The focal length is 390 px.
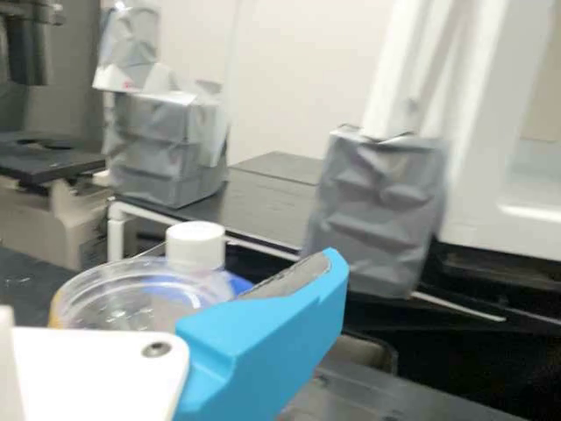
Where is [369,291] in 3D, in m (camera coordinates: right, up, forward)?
(0.074, -0.068, 0.328)

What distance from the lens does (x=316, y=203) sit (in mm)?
314

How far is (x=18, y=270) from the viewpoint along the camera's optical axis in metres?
0.275

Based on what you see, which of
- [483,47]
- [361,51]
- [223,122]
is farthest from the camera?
[361,51]

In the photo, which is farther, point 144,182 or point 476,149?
point 144,182

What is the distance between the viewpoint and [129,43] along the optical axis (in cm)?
39.7

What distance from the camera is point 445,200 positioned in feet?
1.008

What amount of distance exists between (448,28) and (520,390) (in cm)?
44.8

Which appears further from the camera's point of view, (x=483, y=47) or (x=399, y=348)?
(x=399, y=348)

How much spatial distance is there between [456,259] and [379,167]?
0.312ft

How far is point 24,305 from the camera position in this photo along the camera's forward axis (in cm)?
24.0

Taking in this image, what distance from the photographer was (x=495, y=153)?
0.286 metres

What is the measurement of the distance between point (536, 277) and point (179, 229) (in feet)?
0.890

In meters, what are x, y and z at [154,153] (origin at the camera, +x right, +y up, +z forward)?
(-0.132, 0.060, 0.416)

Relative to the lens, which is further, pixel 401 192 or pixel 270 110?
pixel 270 110

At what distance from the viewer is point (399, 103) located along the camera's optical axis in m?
0.284

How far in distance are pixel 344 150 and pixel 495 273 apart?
147 millimetres

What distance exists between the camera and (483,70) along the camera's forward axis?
10.78 inches

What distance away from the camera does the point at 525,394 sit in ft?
1.644

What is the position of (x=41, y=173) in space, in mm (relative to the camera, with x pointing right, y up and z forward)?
(-256, 39, 427)

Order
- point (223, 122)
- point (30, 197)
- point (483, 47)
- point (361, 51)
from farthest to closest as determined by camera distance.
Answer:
1. point (361, 51)
2. point (30, 197)
3. point (223, 122)
4. point (483, 47)

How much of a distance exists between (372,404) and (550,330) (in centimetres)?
19.6

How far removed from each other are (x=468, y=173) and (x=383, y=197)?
64 mm
